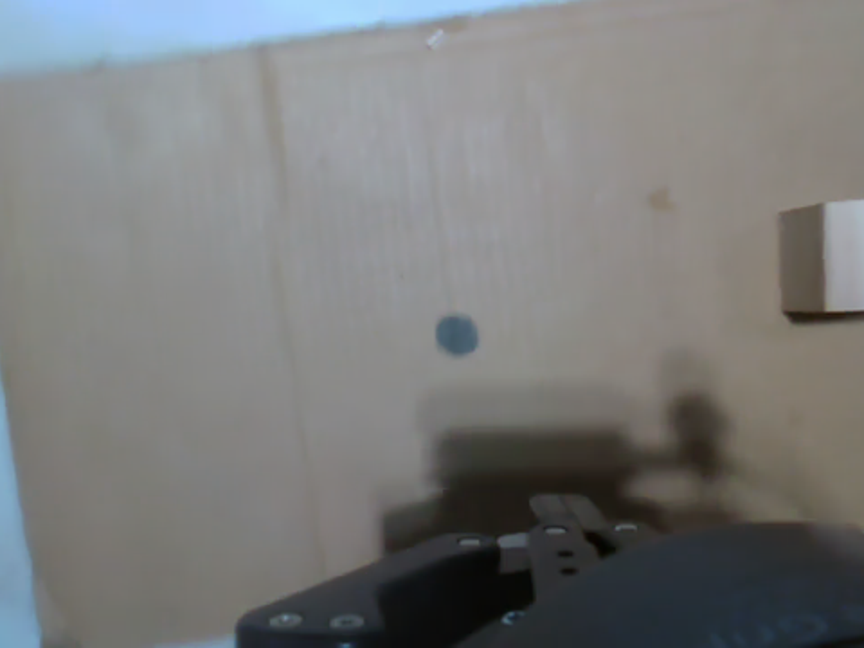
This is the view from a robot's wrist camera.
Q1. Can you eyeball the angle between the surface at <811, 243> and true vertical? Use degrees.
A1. 3

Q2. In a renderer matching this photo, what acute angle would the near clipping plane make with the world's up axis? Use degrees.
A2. 87

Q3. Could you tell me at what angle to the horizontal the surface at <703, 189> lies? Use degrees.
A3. 0

